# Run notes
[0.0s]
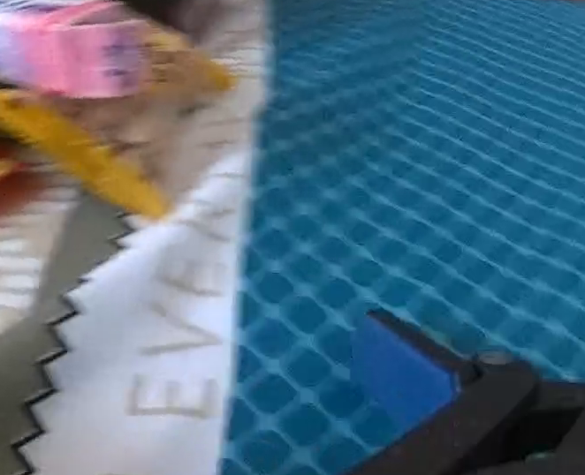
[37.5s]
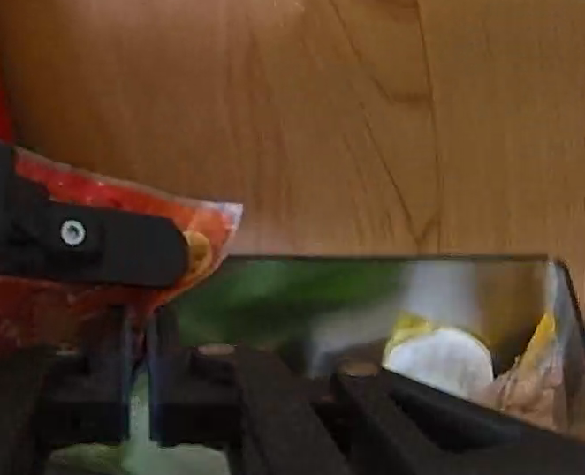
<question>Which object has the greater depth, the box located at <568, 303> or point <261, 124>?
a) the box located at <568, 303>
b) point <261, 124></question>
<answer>b</answer>
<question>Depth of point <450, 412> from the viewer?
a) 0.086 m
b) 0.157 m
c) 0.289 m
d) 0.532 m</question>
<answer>a</answer>
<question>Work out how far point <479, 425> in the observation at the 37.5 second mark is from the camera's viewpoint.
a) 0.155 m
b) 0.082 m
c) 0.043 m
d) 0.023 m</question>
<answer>b</answer>
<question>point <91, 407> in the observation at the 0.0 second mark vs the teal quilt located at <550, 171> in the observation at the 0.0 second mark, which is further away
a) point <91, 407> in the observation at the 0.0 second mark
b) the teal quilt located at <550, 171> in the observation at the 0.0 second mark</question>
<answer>b</answer>
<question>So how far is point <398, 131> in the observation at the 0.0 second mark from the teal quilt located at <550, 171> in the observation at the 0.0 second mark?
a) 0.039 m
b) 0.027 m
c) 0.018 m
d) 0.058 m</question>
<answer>d</answer>
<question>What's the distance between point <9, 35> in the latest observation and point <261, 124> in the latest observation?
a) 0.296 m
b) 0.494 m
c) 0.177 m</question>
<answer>c</answer>
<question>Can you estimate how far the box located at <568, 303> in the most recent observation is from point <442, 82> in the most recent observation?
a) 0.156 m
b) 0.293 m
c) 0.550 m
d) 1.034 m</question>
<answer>a</answer>
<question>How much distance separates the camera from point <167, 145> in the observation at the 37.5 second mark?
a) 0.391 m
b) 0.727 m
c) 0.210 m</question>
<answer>a</answer>
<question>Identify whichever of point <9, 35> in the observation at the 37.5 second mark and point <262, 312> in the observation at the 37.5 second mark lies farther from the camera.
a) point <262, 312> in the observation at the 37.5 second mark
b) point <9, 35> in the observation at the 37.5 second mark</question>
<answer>b</answer>
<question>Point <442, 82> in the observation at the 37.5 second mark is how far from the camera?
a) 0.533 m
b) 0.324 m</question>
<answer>b</answer>
